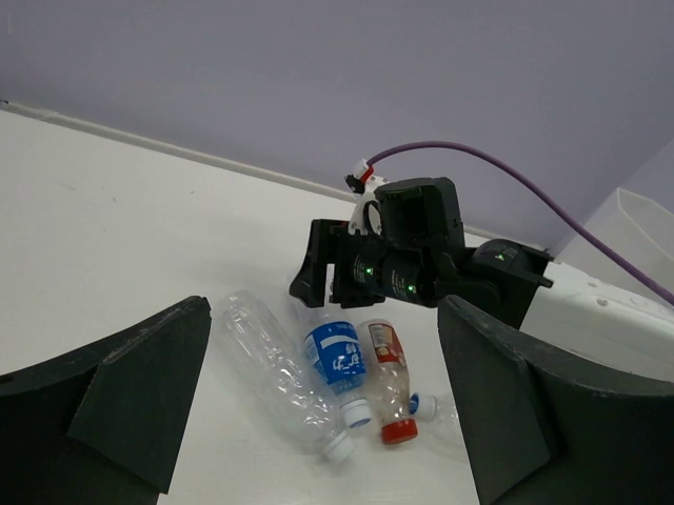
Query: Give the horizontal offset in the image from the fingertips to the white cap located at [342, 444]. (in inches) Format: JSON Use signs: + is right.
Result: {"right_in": 0.4}
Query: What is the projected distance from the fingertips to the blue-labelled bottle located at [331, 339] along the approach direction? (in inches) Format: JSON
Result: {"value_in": 5.8}
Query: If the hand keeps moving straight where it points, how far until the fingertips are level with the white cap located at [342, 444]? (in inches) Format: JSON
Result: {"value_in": 1.5}
